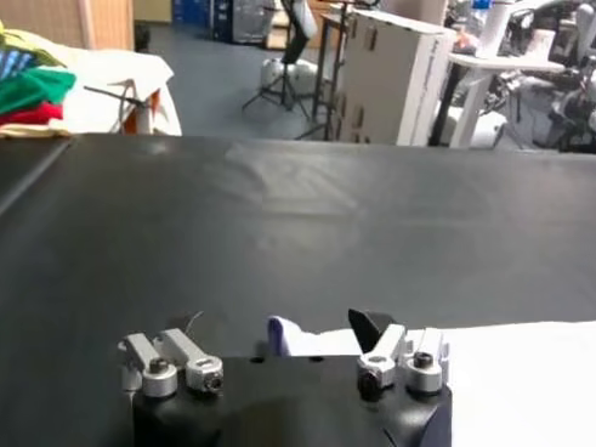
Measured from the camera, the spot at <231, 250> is 13.9 in away.
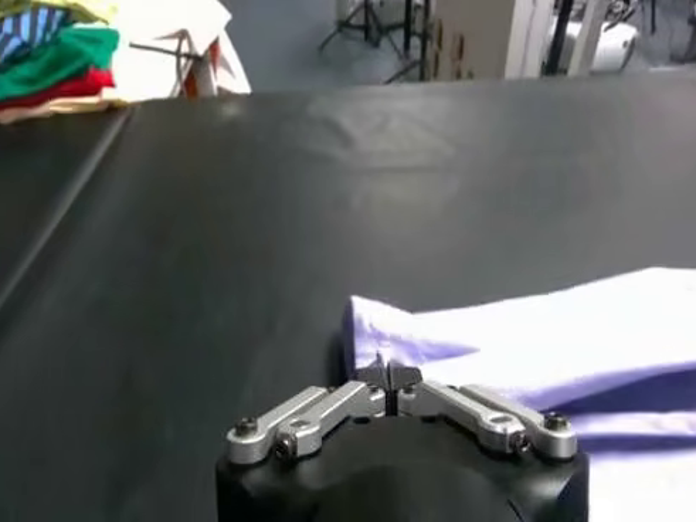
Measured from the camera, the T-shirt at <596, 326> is 10.2 in away.
